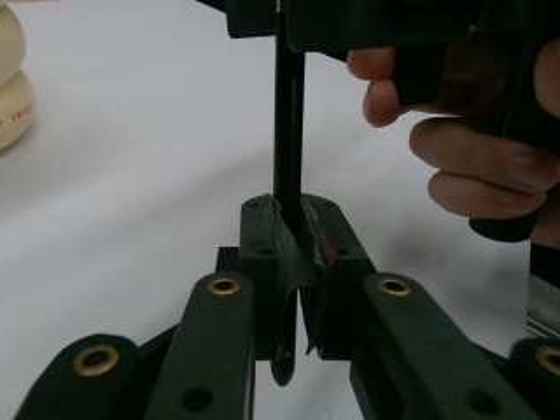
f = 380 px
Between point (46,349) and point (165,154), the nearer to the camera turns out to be point (46,349).
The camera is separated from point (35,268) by six inches.
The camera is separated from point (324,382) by six inches.
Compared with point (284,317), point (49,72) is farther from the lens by eight inches.
